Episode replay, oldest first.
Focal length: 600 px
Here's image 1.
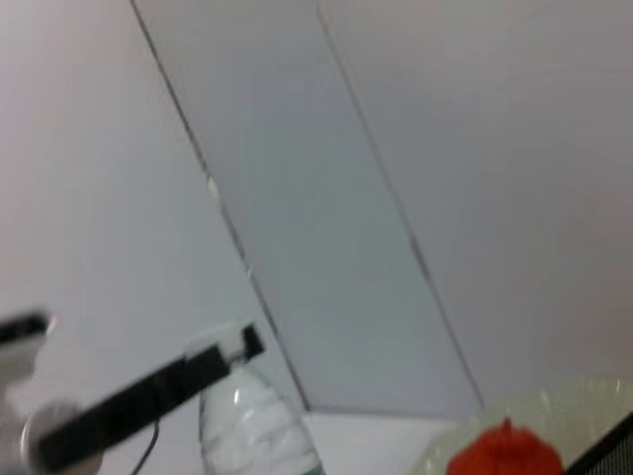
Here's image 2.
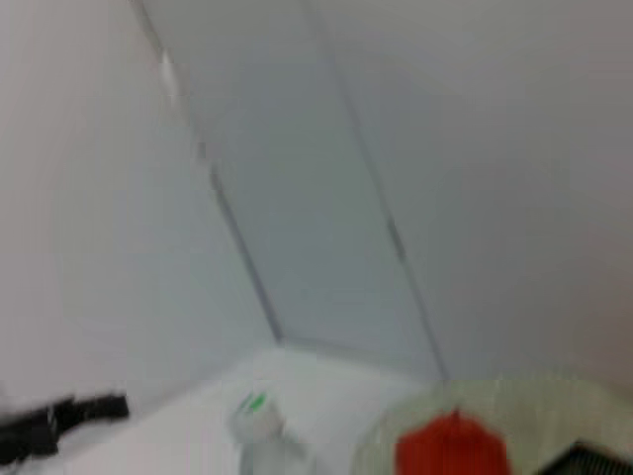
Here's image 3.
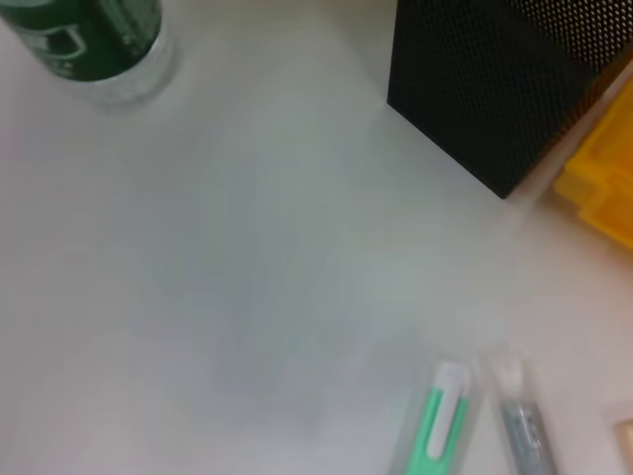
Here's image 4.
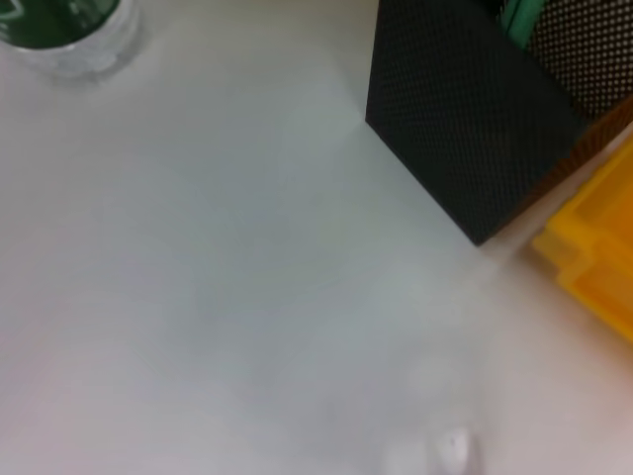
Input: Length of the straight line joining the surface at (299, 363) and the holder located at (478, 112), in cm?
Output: about 11.1 cm
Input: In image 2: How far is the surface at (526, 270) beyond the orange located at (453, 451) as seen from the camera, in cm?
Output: about 6.9 cm
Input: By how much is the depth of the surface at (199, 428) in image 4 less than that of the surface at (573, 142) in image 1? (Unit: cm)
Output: 25.4 cm
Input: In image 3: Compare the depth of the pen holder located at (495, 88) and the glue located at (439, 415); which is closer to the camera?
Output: the pen holder
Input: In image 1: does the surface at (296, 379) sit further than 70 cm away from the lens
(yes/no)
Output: yes
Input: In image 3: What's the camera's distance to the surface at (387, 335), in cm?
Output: about 25.4 cm
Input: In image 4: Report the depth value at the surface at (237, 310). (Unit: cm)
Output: about 23.0 cm
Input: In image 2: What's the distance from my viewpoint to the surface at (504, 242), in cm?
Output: about 53.2 cm
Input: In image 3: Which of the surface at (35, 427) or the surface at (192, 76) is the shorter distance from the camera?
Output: the surface at (35, 427)
